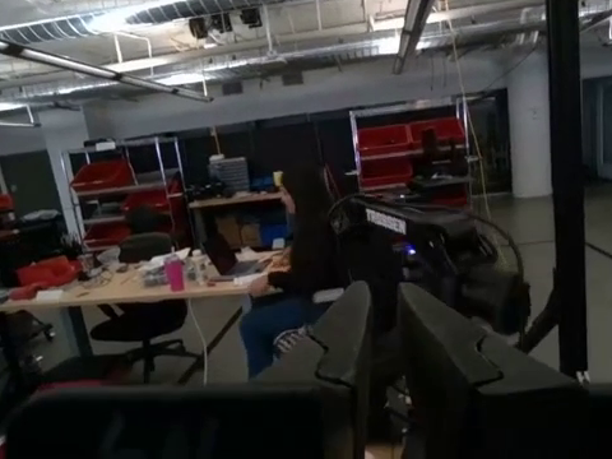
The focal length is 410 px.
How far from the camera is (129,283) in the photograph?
2.562 meters

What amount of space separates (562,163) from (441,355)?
2.234 feet

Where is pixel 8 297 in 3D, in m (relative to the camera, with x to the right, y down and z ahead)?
(-1.790, 0.414, 2.661)

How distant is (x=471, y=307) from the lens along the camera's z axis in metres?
0.491

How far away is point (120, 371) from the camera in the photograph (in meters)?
2.926

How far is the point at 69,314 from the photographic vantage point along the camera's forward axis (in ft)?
9.897

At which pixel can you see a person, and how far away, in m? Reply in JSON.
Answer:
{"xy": [300, 267], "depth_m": 1.982}

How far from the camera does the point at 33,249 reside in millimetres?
3092

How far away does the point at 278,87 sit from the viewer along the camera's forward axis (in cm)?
542.0

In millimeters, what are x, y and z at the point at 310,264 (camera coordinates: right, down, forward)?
(26, 165, 1947)

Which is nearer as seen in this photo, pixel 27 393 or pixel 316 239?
pixel 316 239

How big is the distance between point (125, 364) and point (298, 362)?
3.290 meters

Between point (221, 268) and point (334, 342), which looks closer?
point (334, 342)

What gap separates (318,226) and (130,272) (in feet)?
5.066

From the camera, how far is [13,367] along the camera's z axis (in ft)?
9.611

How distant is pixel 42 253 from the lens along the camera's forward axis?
3.145 m

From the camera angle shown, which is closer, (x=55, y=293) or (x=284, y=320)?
(x=284, y=320)

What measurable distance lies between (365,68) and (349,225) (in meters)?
5.114
